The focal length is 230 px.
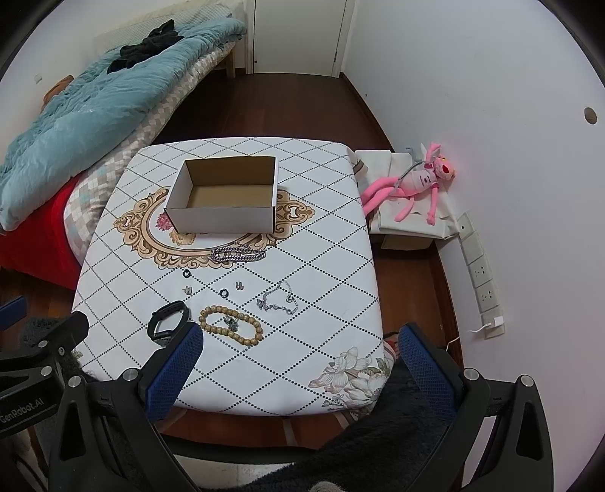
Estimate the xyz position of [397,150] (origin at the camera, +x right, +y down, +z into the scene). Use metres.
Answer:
(0.528, -0.583, 1.104)

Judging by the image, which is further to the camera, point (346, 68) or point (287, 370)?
point (346, 68)

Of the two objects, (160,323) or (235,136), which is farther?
(235,136)

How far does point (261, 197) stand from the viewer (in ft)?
1.38

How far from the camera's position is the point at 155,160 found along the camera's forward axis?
1.502ft

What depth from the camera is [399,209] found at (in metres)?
0.79

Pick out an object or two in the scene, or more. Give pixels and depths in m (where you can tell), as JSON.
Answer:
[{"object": "silver chain", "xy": [238, 254]}, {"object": "pink plush toy", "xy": [412, 186], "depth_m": 0.785}, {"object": "open empty cardboard box", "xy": [227, 197], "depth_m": 0.414}, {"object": "wooden bead bracelet", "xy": [231, 326]}, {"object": "black watch band", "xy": [168, 322]}, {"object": "thin silver bracelet", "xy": [278, 299]}]

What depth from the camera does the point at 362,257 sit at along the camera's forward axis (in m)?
0.39

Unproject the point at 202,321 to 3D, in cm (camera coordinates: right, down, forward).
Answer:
(-14.0, 9.3, 30.6)

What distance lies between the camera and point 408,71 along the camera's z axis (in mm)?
813

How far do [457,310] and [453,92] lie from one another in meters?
0.84

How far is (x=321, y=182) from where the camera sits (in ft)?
1.50

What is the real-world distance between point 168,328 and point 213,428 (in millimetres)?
512

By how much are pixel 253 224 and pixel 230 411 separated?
285mm

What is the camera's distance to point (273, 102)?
1427mm

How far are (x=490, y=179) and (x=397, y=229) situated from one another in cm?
37.7

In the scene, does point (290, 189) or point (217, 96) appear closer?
point (290, 189)

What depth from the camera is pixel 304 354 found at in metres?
0.31
